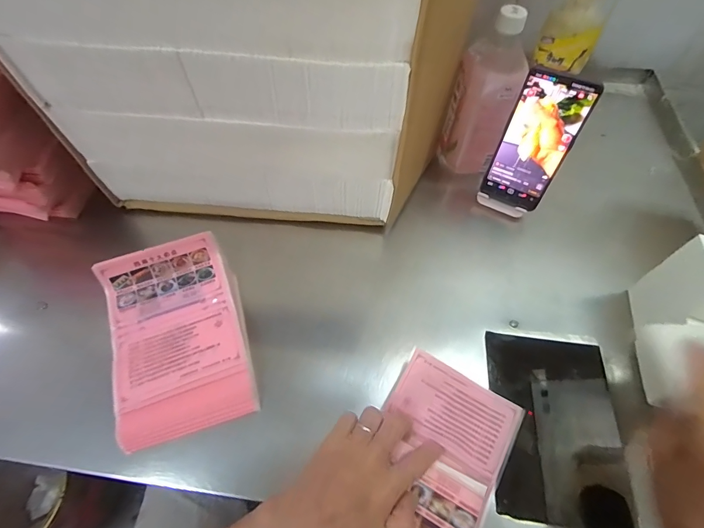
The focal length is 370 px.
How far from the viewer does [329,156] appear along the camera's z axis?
406mm

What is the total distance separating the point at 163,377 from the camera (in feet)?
1.158

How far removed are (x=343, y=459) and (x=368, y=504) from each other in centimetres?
3.8

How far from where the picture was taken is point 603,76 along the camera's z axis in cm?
63.1

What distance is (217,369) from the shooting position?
0.357m

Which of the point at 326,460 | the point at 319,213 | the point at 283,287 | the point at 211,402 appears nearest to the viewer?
the point at 326,460

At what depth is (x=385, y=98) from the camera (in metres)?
0.340

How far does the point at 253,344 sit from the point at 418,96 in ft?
1.550

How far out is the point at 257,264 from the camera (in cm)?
57.6

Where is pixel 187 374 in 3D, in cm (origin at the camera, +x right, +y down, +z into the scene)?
(-15.9, 10.7, 35.2)

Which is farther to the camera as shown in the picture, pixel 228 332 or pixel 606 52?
pixel 606 52

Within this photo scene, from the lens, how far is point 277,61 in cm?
32.2

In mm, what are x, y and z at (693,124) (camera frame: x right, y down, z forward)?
(665, -271, 711)

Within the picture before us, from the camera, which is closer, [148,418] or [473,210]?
[148,418]

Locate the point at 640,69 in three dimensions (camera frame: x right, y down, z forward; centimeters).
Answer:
(49.5, -33.5, 62.8)

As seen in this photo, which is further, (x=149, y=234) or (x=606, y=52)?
(x=606, y=52)

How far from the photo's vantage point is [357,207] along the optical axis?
0.467 metres

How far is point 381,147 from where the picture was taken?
0.387 meters

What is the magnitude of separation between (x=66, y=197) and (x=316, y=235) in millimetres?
322

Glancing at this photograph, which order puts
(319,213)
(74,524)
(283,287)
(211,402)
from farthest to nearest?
1. (74,524)
2. (283,287)
3. (319,213)
4. (211,402)

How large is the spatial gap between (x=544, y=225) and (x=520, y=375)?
0.226 metres

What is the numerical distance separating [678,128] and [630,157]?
0.089 meters

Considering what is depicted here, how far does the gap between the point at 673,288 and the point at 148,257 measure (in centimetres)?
54.7
